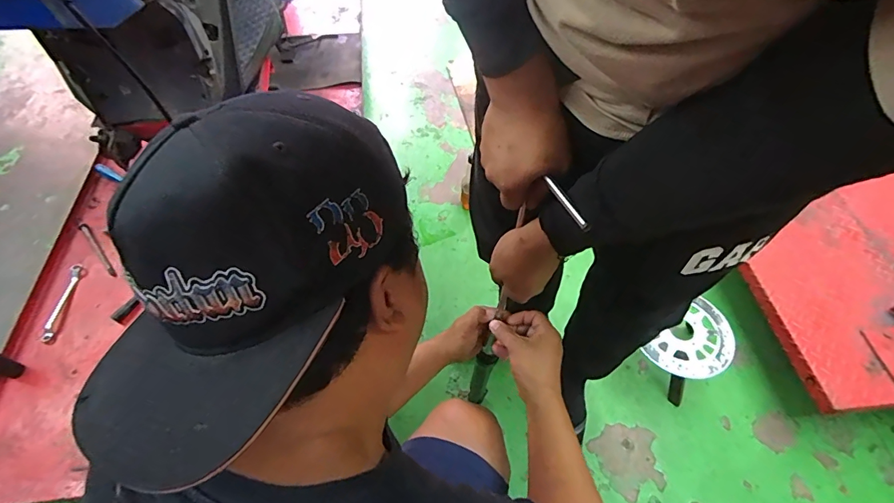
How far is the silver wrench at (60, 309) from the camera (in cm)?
95.8
